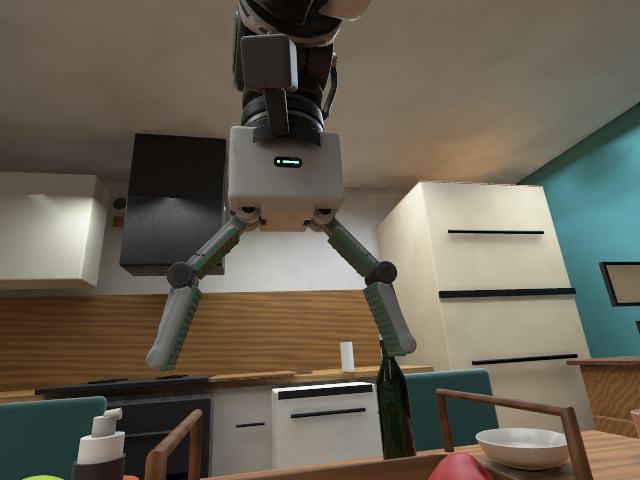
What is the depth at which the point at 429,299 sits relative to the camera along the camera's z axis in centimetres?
268.1

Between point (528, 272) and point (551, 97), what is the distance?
1.341 meters

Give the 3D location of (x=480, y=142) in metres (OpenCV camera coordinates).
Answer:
(1.456, -0.884, 3.215)

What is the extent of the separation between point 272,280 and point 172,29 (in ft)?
7.084

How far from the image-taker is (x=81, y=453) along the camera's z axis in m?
0.194

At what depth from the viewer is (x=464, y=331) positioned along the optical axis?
250.5cm

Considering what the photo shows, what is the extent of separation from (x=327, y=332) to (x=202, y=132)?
75.89 inches

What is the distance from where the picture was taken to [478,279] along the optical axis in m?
2.661

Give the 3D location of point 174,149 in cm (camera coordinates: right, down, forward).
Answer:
(-115.7, -72.0, 281.8)

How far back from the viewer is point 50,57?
2082 millimetres

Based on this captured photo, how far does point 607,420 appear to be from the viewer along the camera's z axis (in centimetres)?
213.7

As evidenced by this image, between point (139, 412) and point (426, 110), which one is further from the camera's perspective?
point (426, 110)

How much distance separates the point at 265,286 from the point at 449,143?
2149mm

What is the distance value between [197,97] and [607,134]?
3.372 m

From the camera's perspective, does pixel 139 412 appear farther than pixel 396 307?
Yes

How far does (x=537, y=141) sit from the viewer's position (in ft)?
10.678

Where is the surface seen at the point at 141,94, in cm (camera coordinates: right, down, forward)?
(-121.2, -98.8, 240.6)

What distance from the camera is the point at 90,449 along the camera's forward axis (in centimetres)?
19.3

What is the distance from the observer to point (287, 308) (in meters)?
2.980

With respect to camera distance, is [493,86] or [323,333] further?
[323,333]

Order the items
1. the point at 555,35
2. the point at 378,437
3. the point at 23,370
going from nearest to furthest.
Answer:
the point at 378,437, the point at 555,35, the point at 23,370

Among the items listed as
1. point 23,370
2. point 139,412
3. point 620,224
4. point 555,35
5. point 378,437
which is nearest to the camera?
point 139,412

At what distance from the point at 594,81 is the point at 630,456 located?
2710mm
